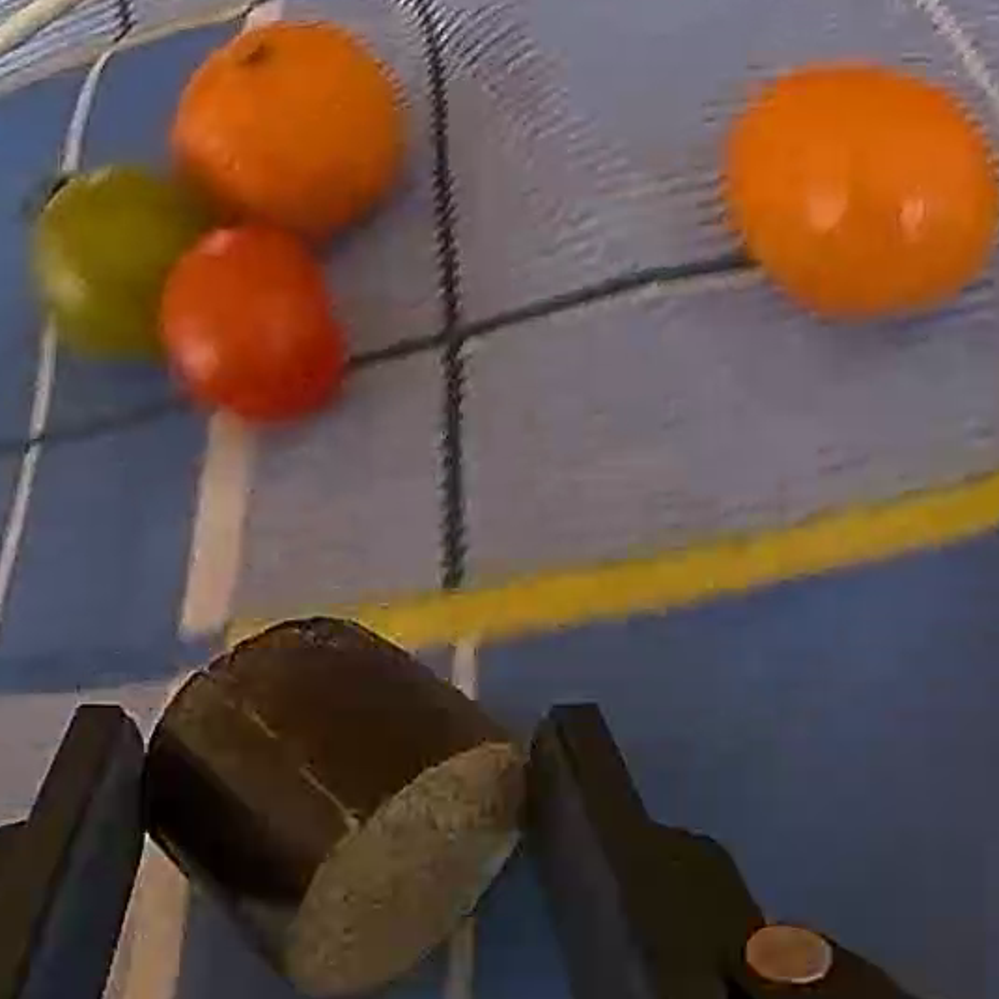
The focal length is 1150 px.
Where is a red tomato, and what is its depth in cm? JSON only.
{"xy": [253, 322], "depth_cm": 16.6}
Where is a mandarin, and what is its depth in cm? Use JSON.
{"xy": [290, 126], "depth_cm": 18.2}
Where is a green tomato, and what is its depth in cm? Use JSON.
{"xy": [109, 256], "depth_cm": 18.4}
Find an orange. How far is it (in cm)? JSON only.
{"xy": [865, 191], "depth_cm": 13.0}
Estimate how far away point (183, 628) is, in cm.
16.3
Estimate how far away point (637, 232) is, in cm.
17.1
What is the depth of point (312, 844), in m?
0.100
